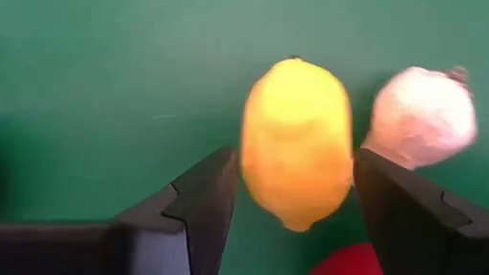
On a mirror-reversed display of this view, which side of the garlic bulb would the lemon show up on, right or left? Right
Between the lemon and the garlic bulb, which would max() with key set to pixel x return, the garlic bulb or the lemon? The garlic bulb
